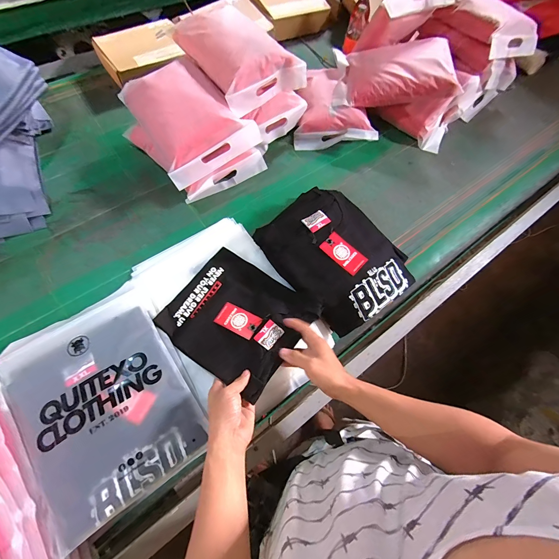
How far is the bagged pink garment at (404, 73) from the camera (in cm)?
82.4
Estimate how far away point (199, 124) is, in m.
0.649
